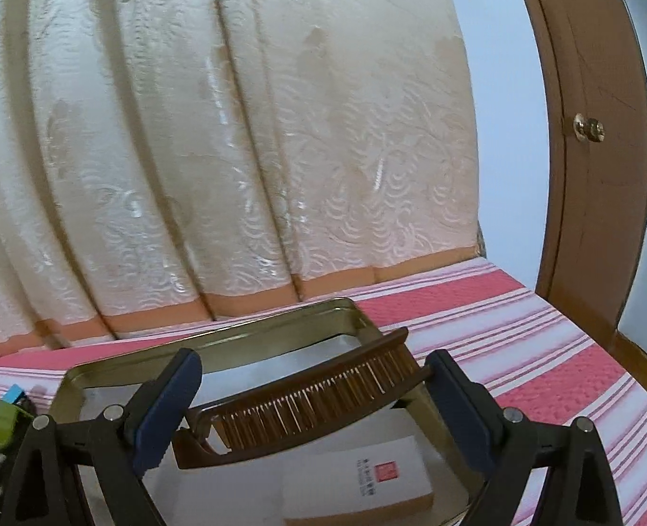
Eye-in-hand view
**The surface at (266, 248) — depth?**
about 0.308 m

**Quick one: the surface at (338, 484) nearer the lens than the surface at (482, 46)? (yes/no)**
yes

**What depth would a depth sensor at the camera report for the surface at (412, 148)?**
about 0.288 m

**Could you figure out which of the surface at (291, 317) and the surface at (413, 508) is farther away?**
the surface at (291, 317)

